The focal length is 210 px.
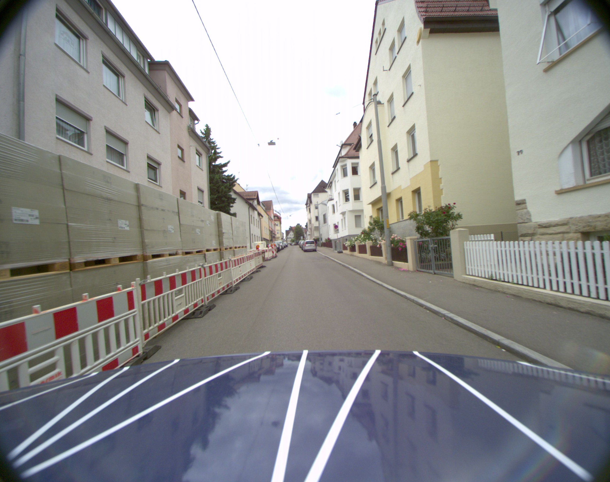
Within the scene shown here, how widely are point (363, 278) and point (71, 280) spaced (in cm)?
804

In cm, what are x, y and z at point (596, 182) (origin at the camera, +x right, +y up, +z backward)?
(667, 140, -492)

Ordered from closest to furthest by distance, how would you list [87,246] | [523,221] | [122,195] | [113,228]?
1. [87,246]
2. [113,228]
3. [122,195]
4. [523,221]

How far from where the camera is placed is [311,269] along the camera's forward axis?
1222 centimetres

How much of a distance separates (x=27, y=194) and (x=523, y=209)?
9842 mm

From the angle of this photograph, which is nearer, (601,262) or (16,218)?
(16,218)

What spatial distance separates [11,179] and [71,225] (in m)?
0.65

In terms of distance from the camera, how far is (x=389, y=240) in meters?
10.1

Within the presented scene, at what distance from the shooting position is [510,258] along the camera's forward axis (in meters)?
4.65

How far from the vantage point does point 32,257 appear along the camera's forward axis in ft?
7.12

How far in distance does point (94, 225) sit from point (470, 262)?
7.79m

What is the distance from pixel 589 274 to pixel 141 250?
289 inches

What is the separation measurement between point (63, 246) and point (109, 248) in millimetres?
613

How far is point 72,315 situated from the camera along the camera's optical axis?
7.30ft

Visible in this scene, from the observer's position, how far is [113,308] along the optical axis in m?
2.69

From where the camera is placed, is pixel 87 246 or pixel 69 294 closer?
pixel 69 294

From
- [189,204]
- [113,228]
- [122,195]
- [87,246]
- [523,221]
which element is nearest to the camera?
[87,246]

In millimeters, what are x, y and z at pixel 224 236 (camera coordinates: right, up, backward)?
(-2919, 246, -7693)

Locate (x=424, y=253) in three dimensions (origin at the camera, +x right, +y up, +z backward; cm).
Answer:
(484, -41, -875)

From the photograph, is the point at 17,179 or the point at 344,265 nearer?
the point at 17,179

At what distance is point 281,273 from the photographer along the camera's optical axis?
1119 cm

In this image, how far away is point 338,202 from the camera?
3179 cm

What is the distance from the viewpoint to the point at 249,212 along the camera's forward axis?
31085 millimetres
